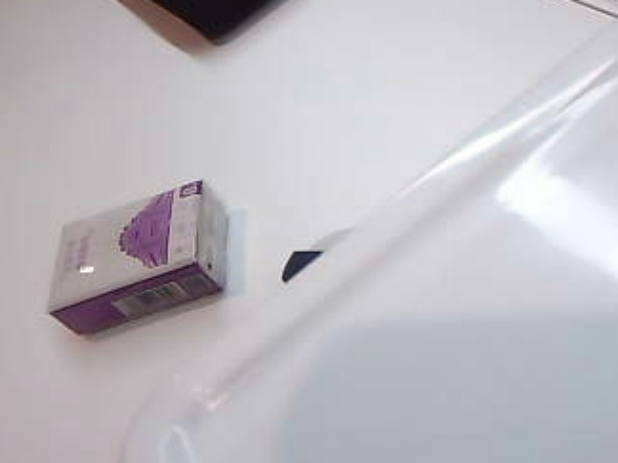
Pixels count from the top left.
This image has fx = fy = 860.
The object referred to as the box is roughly 8.0 cm long.
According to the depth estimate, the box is 38.6 cm from the camera.
